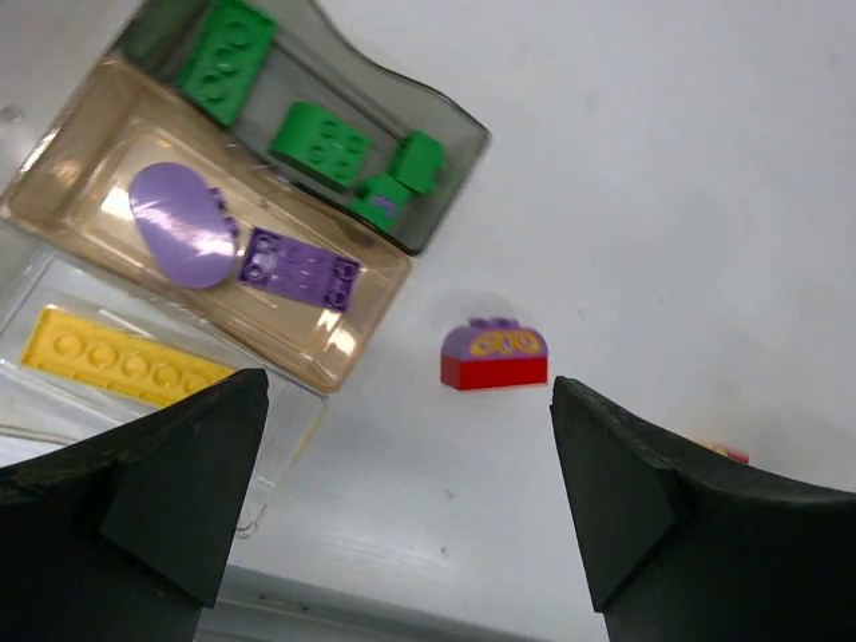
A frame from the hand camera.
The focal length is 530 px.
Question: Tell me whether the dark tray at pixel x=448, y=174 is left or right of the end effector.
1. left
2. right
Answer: 2

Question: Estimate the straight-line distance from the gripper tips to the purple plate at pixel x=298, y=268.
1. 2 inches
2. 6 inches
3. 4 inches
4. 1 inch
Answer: 2

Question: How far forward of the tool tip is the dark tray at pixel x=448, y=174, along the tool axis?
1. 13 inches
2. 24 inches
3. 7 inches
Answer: 3

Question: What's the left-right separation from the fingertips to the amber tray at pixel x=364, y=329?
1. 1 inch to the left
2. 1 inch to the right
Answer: 1

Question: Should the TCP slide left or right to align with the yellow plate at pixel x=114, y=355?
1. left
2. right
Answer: 1

